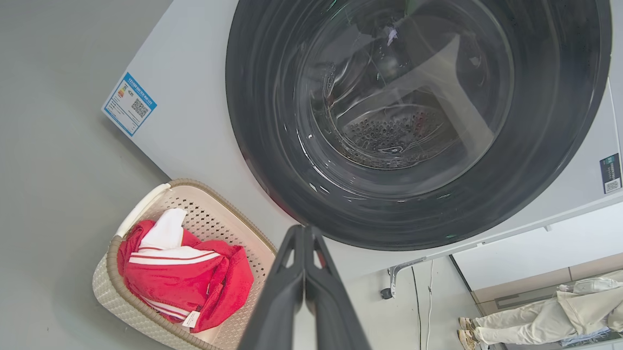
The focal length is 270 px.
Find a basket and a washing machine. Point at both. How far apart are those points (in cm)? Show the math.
Basket: at (215, 220), depth ≈ 46.0 cm
Washing machine: at (420, 125), depth ≈ 38.7 cm
Gap in the image plane ≈ 35.7 cm
Depth gap = 46.0 - 38.7 = 7.3 cm
Straight-line distance = sqrt(gap in the image plane^2 + depth gap^2) = sqrt(35.7^2 + 7.3^2) = 36.4 cm
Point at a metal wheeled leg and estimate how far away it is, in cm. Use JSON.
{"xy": [386, 292], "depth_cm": 113.6}
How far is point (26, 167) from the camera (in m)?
0.352
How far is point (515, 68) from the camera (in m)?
0.299
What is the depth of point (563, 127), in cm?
28.6
